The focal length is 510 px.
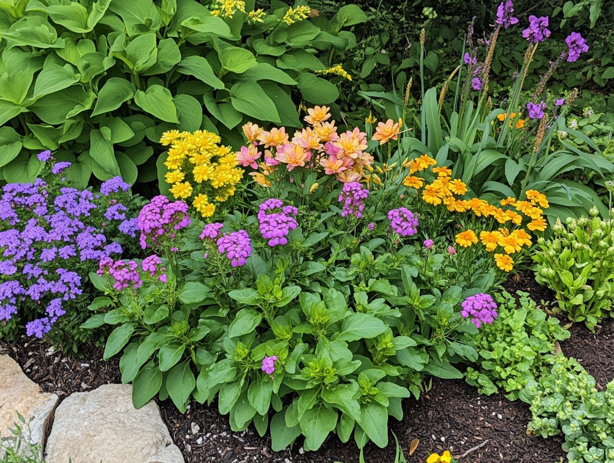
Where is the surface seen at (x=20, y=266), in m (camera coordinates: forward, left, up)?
(2.40, 1.35, -0.17)

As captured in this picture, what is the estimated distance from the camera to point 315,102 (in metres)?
3.59

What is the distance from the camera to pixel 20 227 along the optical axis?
2588 millimetres

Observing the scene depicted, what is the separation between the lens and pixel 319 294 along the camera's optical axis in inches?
92.0

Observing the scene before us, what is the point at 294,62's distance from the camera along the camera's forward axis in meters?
3.54

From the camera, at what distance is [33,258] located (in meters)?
2.42

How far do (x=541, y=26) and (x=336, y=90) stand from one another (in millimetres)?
1347

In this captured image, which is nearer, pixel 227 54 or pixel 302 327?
pixel 302 327

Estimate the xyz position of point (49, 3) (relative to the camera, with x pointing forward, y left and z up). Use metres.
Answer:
(3.16, 1.60, 1.41)

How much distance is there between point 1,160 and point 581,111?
4.24 m

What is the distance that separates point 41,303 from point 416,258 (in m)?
1.84

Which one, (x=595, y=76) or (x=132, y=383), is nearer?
(x=132, y=383)

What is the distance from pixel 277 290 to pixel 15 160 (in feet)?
6.26

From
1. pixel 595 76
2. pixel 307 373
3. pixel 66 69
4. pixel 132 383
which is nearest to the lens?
pixel 307 373

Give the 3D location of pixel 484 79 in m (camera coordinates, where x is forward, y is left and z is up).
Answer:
(3.12, -1.09, 0.93)

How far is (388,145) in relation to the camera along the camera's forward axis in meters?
3.35

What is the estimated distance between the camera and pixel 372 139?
308cm

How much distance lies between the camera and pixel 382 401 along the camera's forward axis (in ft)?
6.43

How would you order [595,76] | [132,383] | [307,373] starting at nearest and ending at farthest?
[307,373] < [132,383] < [595,76]

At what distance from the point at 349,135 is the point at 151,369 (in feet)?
4.62

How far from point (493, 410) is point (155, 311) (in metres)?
1.56

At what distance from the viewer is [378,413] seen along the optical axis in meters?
1.99
